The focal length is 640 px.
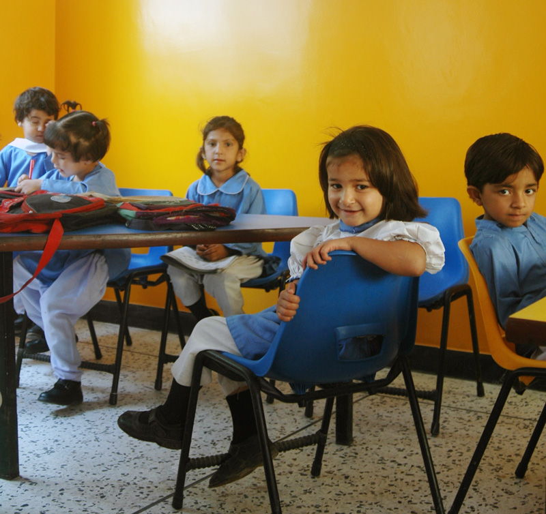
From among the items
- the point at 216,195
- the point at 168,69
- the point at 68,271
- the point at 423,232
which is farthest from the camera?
the point at 168,69

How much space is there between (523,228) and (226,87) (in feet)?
6.79

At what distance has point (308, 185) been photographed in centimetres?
319

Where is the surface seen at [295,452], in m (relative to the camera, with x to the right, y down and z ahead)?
(0.07, 0.60, 1.96)

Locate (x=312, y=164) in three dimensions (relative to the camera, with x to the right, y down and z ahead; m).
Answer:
(0.19, -0.46, 3.16)

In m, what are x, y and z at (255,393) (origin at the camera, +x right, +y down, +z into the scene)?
(-0.04, 0.28, 1.30)

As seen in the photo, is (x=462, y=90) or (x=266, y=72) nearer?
(x=462, y=90)

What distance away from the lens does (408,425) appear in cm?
221

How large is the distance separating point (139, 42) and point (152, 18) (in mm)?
158

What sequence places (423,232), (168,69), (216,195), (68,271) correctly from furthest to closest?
(168,69) → (216,195) → (68,271) → (423,232)

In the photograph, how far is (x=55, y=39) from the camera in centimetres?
396

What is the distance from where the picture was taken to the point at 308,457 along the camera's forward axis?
1931mm

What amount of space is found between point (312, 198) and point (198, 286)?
2.78 ft

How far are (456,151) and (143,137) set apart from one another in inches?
71.3

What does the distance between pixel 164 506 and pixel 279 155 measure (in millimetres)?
2019

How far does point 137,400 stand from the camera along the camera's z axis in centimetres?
245

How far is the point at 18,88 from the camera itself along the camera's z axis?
12.4ft

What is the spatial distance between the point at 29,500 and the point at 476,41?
2.39m

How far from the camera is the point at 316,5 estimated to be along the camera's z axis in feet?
10.0

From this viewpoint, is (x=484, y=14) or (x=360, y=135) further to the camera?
(x=484, y=14)

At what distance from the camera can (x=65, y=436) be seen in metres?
2.07

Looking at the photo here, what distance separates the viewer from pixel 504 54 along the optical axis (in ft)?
8.69

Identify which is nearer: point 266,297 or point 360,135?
point 360,135
